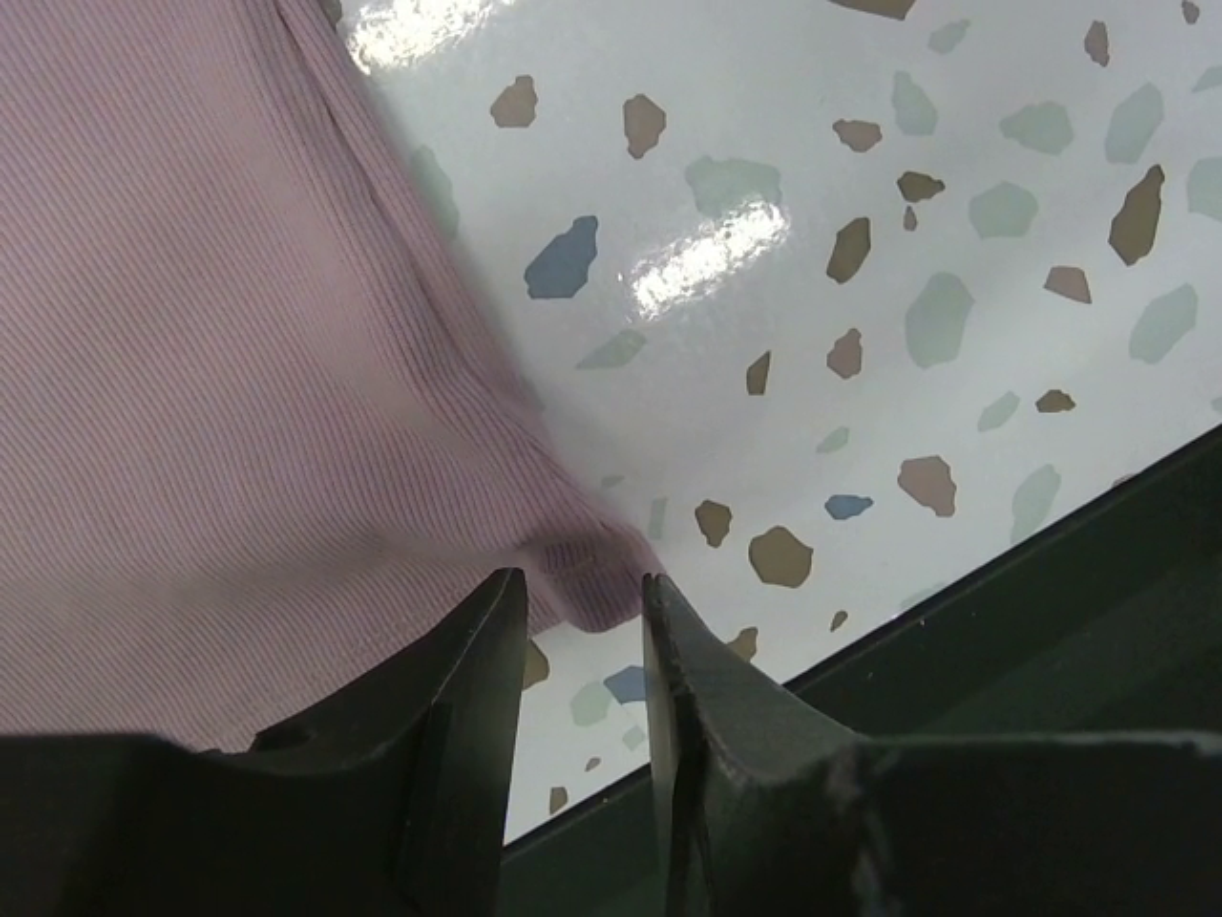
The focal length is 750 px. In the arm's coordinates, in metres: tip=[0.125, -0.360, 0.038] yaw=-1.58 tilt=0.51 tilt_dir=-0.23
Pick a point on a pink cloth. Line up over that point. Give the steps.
Pink cloth: pixel (273, 444)
Spot straight below the gripper: (574, 541)
Gap right in the picture ≈ -0.062 m
Gap up in the picture ≈ 0.024 m
Picture right, in the arm's axes = (cos(yaw), sin(yaw)) = (cos(-1.58), sin(-1.58)) = (-0.009, -1.000)
Picture up, in the arm's axes = (-sin(yaw), cos(yaw)) = (1.000, -0.009)
Move = gap right × picture right + gap up × picture up = -0.062 × (-0.009, -1.000) + 0.024 × (1.000, -0.009) = (0.025, 0.062) m
New position = tip + move = (0.125, -0.360) + (0.025, 0.062) = (0.150, -0.298) m
Length of the move = √(0.025² + 0.062²) = 0.067 m
Already lined up (within 0.02 m)? 0.067 ≥ 0.02, so no
